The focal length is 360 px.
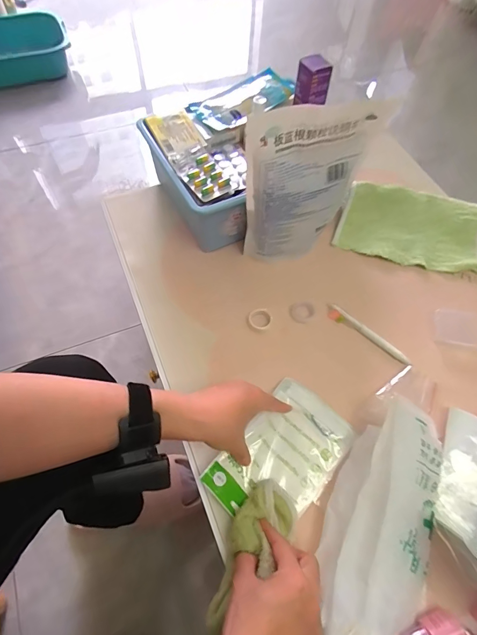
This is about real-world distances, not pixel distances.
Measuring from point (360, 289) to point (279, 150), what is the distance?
25.9cm

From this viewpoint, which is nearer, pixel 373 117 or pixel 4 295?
pixel 373 117

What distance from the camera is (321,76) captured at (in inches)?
21.14

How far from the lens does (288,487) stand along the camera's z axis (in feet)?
1.38

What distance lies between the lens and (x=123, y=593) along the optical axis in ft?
2.16

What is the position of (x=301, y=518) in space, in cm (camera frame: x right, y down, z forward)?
(7.2, 23.1, 40.9)

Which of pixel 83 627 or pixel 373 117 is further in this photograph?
pixel 83 627

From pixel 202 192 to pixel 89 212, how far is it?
2.329ft

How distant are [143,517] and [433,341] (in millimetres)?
607

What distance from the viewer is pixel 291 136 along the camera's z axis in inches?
16.33

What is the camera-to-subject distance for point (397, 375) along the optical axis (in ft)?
1.62

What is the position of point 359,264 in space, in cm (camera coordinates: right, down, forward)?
(20.0, -8.7, 58.7)

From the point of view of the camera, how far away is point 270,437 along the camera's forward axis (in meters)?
0.44

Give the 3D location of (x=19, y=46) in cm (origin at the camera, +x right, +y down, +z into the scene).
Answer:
(-76.9, -95.4, 125.1)

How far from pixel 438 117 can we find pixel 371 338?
4.999 ft

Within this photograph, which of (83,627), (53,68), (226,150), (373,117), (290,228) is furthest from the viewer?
(53,68)

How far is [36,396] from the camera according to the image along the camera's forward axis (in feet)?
0.91

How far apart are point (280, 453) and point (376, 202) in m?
0.45

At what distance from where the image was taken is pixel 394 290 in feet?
1.87

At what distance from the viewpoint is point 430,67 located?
67.13 inches

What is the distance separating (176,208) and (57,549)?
0.67 meters

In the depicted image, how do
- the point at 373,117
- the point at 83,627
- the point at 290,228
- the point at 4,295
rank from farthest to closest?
the point at 4,295 → the point at 83,627 → the point at 290,228 → the point at 373,117

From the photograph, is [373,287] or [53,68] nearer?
[373,287]
